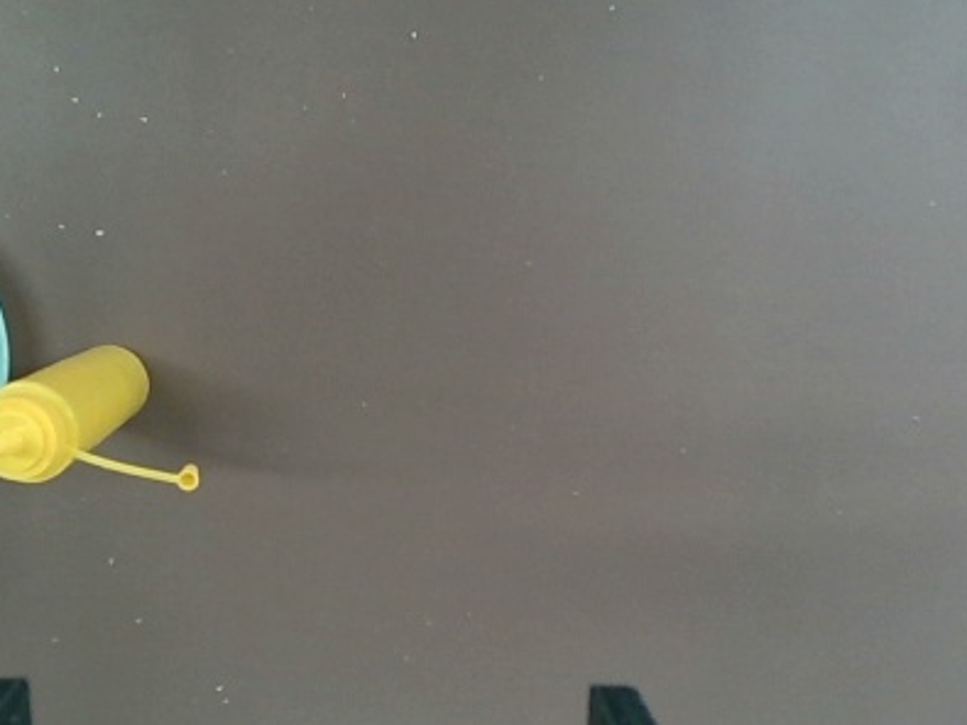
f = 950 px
1. Work out how much the end effector should move sideways and vertically to point at the yellow squeeze bottle. Report lengths in centimetres. Just the number. Positive means right and down.
(-13.7, -0.4)
2. What forward advance puts the fingertips level with the yellow squeeze bottle? Report lengths in centimetres. Just the number.
26.2
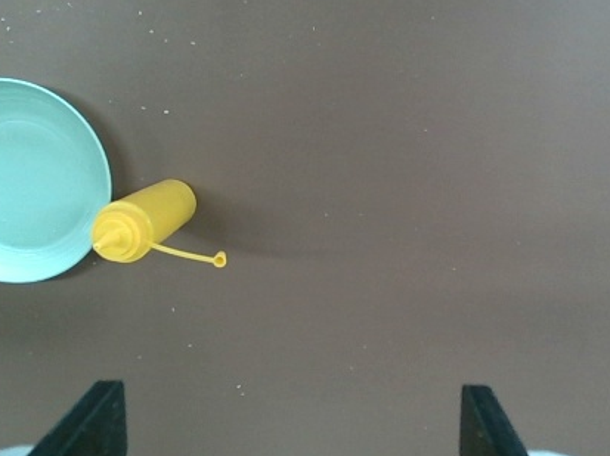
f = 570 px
3. Work out how much the end effector should move sideways and vertically to point at the yellow squeeze bottle. Report lengths in centimetres. Just the number. Use signs: + is right and down.
(-13.8, -0.2)
4. What forward advance puts the fingertips level with the yellow squeeze bottle? Report lengths in centimetres. Just the number.
26.0
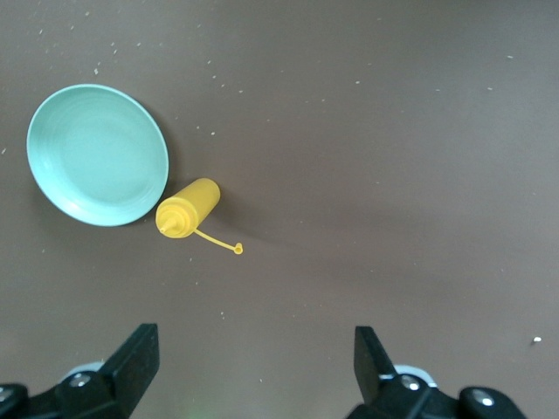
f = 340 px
5. Work out how much the end effector should move sideways and vertically to point at the mint-green plate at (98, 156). Report lengths in centimetres. Just the number. Positive means right and down.
(-25.4, -10.1)
6. What forward advance puts the fingertips level with the mint-green plate? Report lengths in centimetres. Just the number.
34.3
